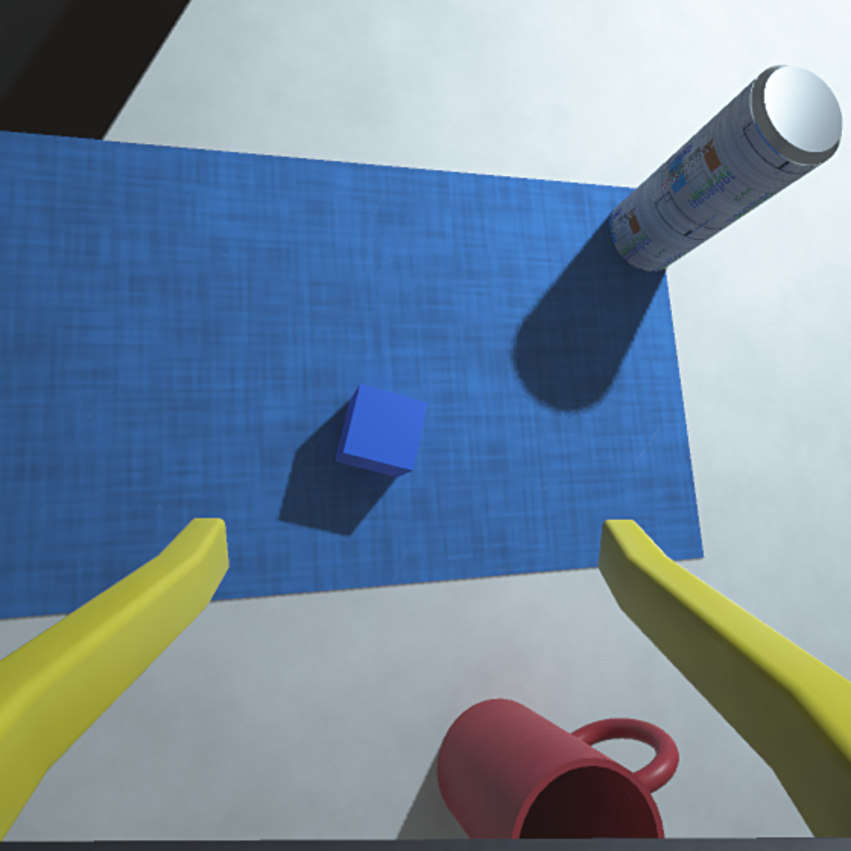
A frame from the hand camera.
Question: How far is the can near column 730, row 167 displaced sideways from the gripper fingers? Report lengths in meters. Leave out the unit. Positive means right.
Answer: +0.159

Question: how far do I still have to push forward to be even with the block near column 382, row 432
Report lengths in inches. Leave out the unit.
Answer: 5.7

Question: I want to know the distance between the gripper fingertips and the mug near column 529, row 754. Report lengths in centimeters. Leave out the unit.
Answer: 14.7

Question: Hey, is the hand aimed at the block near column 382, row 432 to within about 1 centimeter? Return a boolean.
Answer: false

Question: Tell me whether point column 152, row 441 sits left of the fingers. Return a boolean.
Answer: true

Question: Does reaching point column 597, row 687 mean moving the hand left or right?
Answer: right

